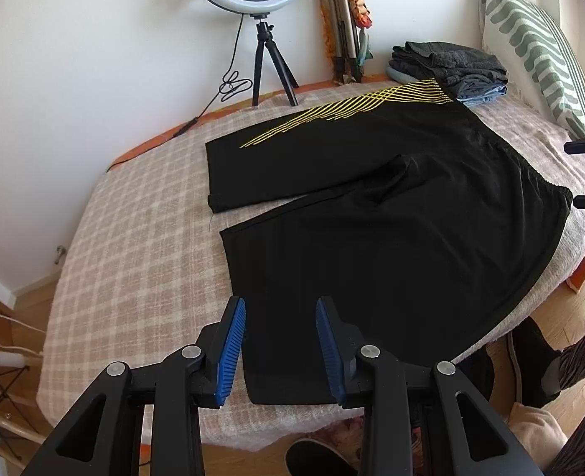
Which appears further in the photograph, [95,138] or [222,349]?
[95,138]

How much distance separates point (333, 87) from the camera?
1.730ft

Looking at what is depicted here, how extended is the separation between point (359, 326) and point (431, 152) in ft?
0.79

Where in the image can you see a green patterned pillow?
(536, 42)

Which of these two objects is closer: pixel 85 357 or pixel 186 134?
pixel 85 357

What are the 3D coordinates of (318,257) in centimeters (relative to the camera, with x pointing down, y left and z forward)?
(1.8, -2.4, 23.1)

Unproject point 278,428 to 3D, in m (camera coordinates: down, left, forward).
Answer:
(0.145, 0.009, 0.157)

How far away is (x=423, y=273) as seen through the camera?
7.88 inches

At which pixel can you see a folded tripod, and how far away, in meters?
(344, 21), 0.420 meters

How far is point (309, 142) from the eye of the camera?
14.29 inches

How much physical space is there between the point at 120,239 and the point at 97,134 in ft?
1.43

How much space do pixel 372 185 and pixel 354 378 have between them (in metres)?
0.24

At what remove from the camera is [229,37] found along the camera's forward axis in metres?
0.45

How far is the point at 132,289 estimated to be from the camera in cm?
26.1

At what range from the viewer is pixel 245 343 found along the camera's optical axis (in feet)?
0.61

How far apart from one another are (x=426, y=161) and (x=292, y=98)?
0.33m

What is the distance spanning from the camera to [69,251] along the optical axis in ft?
1.13

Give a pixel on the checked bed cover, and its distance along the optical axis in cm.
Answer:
[131,230], 33.1 cm

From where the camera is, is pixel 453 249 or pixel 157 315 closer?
pixel 453 249

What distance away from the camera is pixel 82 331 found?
23.4 cm
